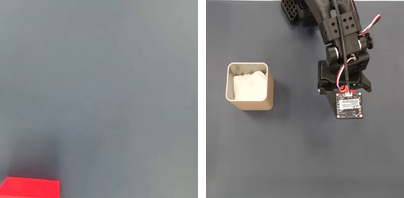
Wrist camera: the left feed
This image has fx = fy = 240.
please estimate depth for the surface at (163, 137)
19 cm
What distance separates the surface at (47, 90) from the camera?
18 cm
Tell me how far into the scene the surface at (171, 89) sits, measured from the camera.
20 cm
distance camera the surface at (108, 155)
18 cm
Estimate how far from the lens the surface at (41, 83) is.
18 cm
Estimate the distance from the camera to the surface at (132, 145).
19 cm
I'd like to know the distance between the surface at (47, 90) and the surface at (108, 155).
7 cm
Tell me if the surface at (88, 116) is nearer to the camera than 43 cm.
yep
